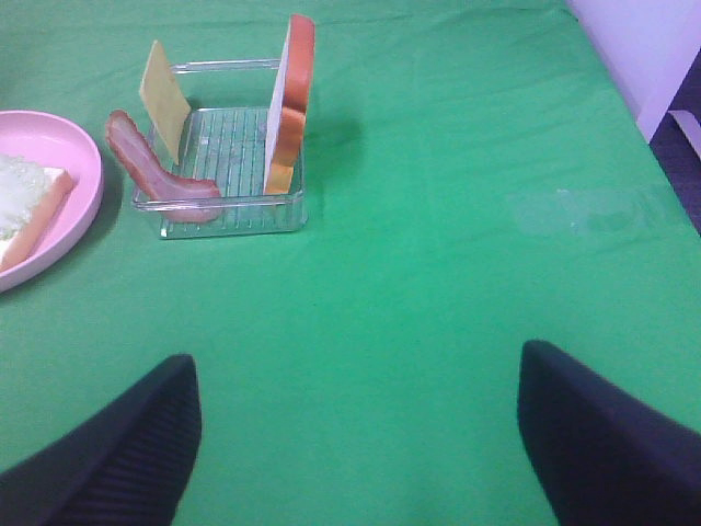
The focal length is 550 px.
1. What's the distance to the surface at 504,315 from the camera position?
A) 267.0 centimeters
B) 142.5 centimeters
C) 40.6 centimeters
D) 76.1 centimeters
C
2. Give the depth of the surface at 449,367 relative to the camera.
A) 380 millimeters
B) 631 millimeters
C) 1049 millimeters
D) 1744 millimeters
A
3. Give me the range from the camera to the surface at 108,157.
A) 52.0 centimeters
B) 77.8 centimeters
A
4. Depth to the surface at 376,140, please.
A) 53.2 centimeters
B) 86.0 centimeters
A
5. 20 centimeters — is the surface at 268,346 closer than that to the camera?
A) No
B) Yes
A
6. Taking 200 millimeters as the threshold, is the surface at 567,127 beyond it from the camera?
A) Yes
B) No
A
